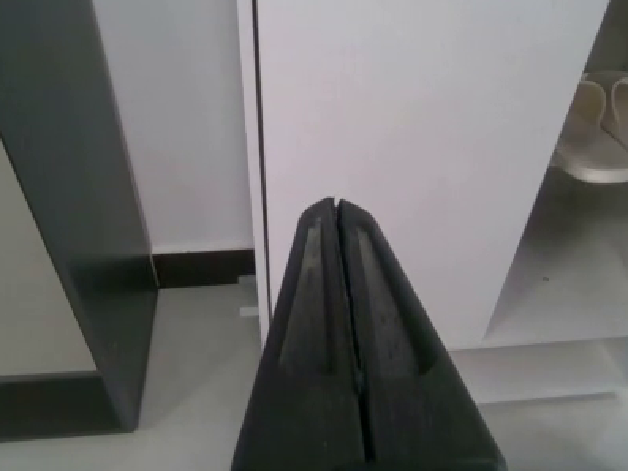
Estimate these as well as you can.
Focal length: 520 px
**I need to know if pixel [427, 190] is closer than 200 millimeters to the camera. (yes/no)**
no

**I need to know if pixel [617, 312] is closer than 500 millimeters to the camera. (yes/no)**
no

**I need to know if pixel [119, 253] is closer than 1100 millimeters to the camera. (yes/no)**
yes

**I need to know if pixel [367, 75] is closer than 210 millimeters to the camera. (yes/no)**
no

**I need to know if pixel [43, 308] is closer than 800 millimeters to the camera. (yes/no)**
yes

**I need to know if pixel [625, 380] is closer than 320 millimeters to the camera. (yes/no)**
no

